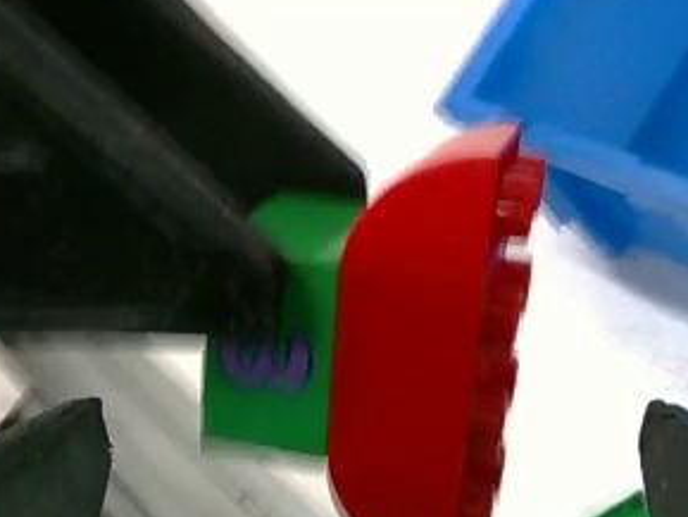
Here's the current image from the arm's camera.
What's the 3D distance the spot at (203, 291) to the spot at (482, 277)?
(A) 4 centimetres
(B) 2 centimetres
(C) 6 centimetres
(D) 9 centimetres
A
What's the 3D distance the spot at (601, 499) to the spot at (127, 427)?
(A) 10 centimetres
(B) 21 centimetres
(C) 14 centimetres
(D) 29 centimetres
D
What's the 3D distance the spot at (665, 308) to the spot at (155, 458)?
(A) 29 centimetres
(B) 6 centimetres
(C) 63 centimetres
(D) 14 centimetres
A
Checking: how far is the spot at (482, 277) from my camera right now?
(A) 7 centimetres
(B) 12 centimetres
B
